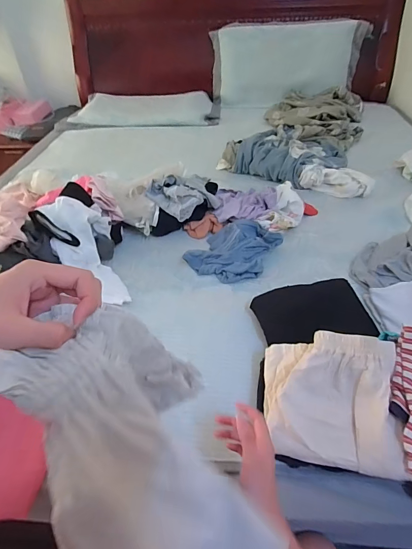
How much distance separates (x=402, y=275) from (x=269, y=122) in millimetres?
1179

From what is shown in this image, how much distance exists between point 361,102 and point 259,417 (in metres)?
1.781

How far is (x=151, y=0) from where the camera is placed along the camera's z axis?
1.756m

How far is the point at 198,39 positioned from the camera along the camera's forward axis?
1828mm

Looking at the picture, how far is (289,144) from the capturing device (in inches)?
50.02

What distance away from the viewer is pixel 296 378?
51.5cm

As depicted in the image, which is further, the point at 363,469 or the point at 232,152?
the point at 232,152

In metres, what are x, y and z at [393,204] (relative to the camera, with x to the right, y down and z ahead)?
(0.585, -0.217, 1.063)

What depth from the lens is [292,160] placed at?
1.173 m

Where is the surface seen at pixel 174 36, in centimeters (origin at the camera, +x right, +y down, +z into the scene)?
(-16.5, -126.0, 181.0)

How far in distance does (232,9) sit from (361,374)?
6.557 feet

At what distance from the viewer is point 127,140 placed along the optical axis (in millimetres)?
1513

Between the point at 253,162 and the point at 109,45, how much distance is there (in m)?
1.259

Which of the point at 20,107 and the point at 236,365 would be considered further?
the point at 20,107

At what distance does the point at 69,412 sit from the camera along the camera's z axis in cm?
23.9

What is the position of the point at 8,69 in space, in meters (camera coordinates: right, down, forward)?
(-1.153, -1.195, 1.992)

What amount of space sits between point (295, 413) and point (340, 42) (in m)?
1.953

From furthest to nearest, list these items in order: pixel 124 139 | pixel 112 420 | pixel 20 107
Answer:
pixel 20 107
pixel 124 139
pixel 112 420

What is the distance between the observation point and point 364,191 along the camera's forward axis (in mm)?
1091

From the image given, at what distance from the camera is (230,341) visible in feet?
2.316

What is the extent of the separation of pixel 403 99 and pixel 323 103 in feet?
1.654

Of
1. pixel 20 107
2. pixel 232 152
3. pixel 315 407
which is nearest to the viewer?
pixel 315 407

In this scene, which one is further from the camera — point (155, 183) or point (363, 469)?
point (155, 183)
